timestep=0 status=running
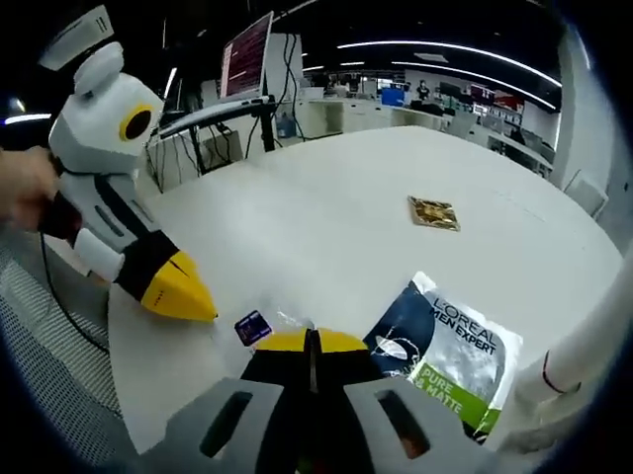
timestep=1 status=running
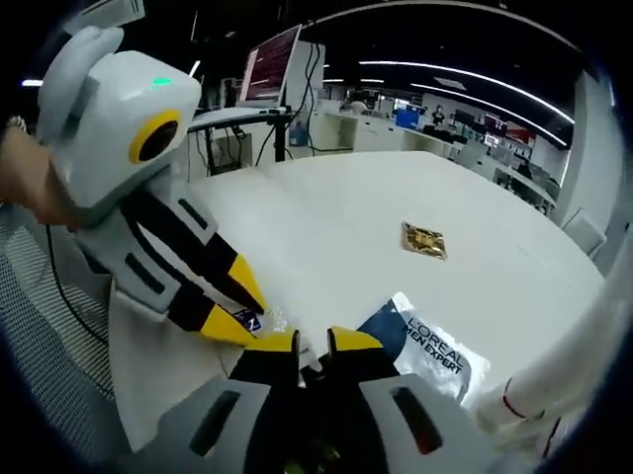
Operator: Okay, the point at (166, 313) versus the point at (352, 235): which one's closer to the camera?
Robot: the point at (166, 313)
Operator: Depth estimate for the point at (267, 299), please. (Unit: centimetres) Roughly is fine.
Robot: approximately 17 centimetres
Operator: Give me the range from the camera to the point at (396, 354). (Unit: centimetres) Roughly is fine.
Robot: approximately 13 centimetres
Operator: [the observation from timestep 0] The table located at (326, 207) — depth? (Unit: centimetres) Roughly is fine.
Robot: approximately 25 centimetres
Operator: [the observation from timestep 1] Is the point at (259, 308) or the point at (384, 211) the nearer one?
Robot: the point at (259, 308)
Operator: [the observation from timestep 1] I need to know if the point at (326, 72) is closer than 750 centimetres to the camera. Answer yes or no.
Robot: yes
